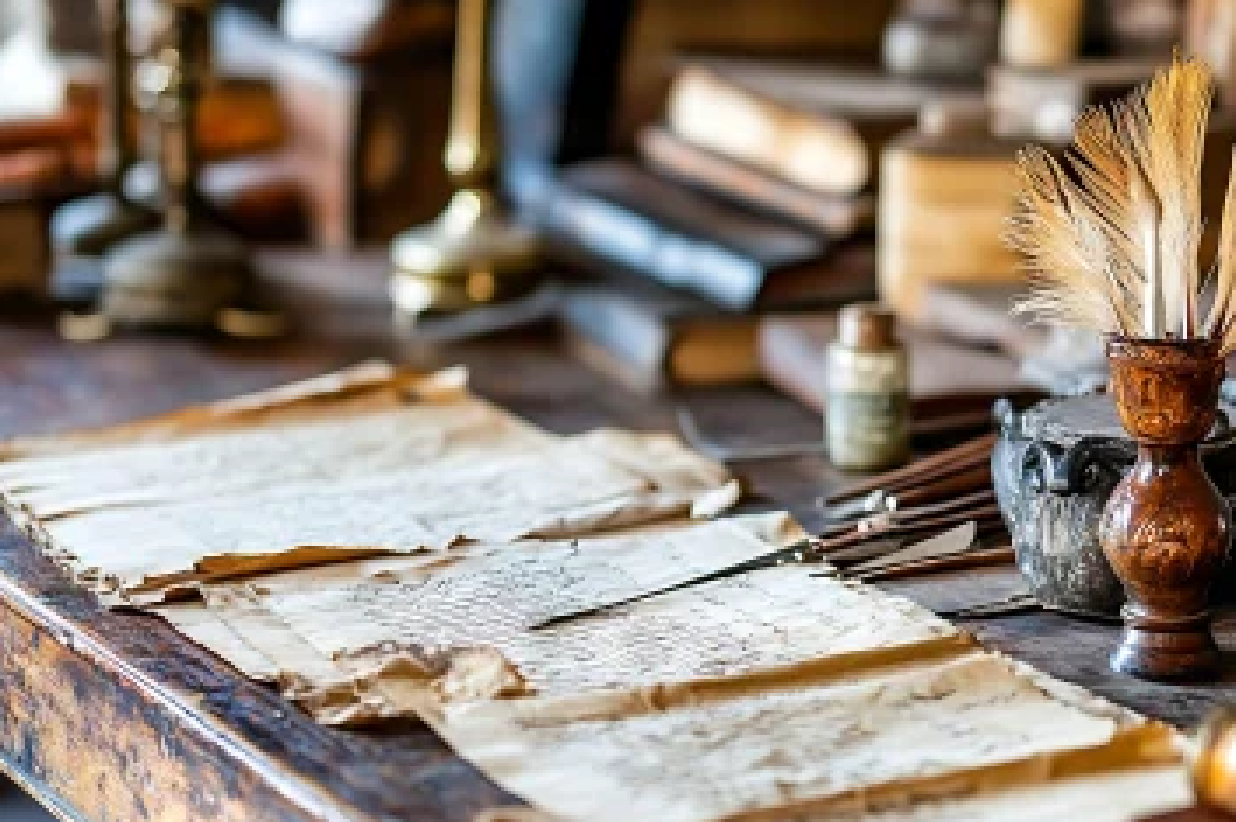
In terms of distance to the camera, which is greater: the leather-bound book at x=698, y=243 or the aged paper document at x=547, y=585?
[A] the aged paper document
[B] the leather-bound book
[B]
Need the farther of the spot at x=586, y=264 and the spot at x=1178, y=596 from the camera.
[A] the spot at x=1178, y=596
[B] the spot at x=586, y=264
[B]
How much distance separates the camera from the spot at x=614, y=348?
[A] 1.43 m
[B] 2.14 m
[B]
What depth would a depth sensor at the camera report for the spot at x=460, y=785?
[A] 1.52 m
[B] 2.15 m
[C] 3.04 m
[A]
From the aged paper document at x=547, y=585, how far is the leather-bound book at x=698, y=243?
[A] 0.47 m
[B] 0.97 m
[A]
